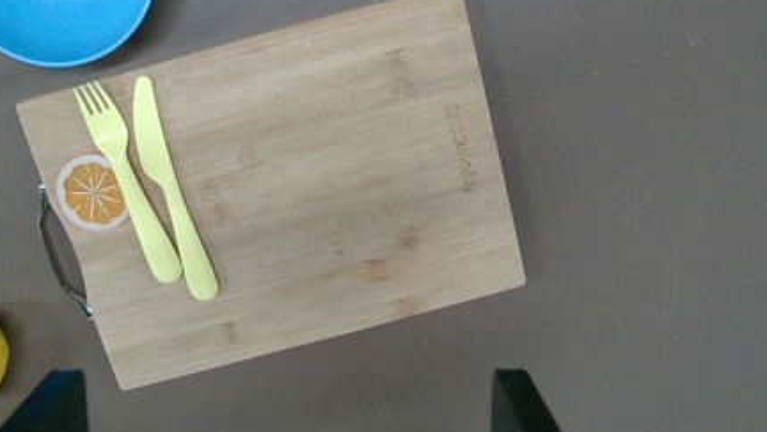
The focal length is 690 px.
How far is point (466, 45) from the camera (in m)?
0.494
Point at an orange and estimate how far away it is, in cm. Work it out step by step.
Location: (89, 196)
Opposite edges: (74, 159), (103, 230)
Span in pixels = sqrt((103 - 74)^2 + (230 - 159)^2) = 77 px
Real span ≈ 5.6 cm
Depth = focal length * real span / span in pixels = 690 * 5.6 / 77 = 50.2 cm
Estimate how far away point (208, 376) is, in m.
0.547
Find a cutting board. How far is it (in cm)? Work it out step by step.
Location: (334, 152)
Opposite edges: (73, 246), (493, 132)
Span in pixels = sqrt((493 - 73)^2 + (246 - 132)^2) = 435 px
Real span ≈ 32.2 cm
Depth = focal length * real span / span in pixels = 690 * 32.2 / 435 = 51.1 cm
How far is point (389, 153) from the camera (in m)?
0.506
